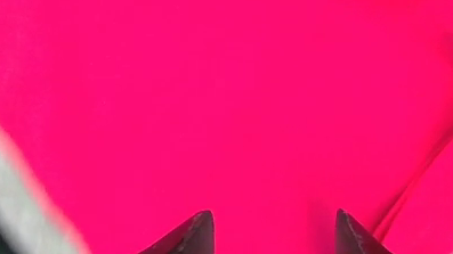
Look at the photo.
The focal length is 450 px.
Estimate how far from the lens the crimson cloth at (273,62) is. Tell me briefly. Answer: I'd estimate 22.7 centimetres.
